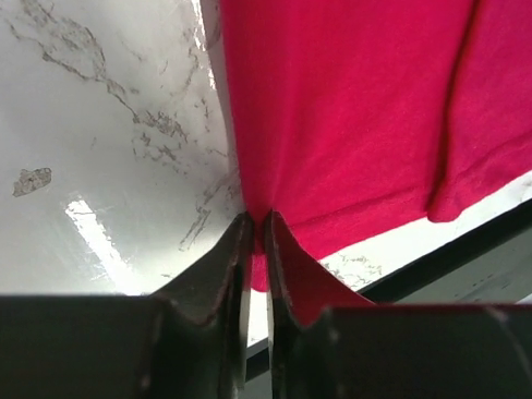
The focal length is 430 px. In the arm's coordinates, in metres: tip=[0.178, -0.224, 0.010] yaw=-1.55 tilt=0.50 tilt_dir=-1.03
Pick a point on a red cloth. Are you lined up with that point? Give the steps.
Red cloth: at (415, 48)
Going straight down, the gripper lands at: (251, 215)
Gap right in the picture ≈ 0.059 m
Gap up in the picture ≈ 0.052 m
Picture right, in the arm's axes = (cos(yaw), sin(yaw)) = (cos(-1.55), sin(-1.55)) = (0.021, -1.000)
Picture up, in the arm's axes = (-sin(yaw), cos(yaw)) = (1.000, 0.021)
Move = gap right * picture right + gap up * picture up = 0.059 * (0.021, -1.000) + 0.052 * (1.000, 0.021) = (0.053, -0.058) m
New position = tip + move = (0.178, -0.224) + (0.053, -0.058) = (0.231, -0.282) m
Distance to move = sqrt(0.053^2 + (-0.058)^2) = 0.079 m
Lined up (within 0.02 m)? 0.079 >= 0.02, so no
